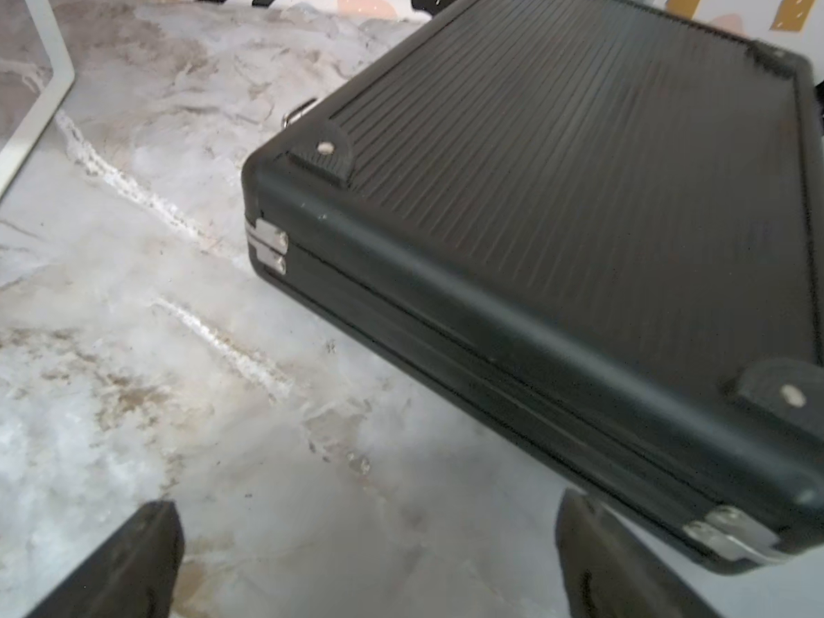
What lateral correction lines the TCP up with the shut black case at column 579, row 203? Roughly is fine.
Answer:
About 0.07 m to the right, I think.
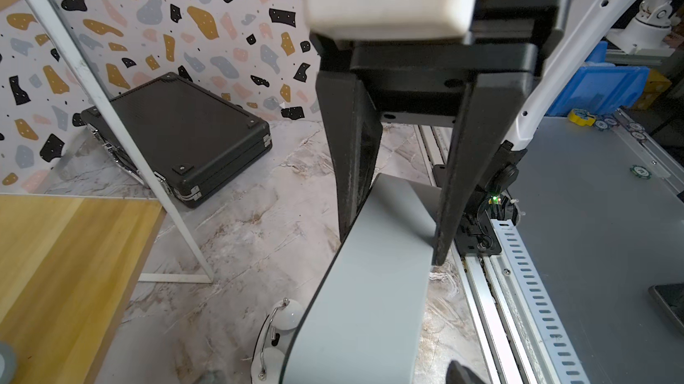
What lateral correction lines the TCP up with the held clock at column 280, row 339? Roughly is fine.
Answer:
About 0.06 m to the left, I think.
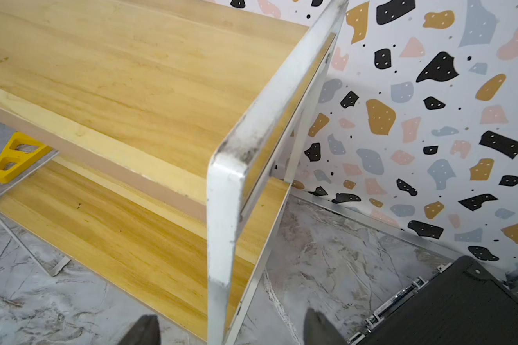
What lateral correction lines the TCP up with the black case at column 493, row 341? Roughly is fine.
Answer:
About 0.32 m to the right, I think.
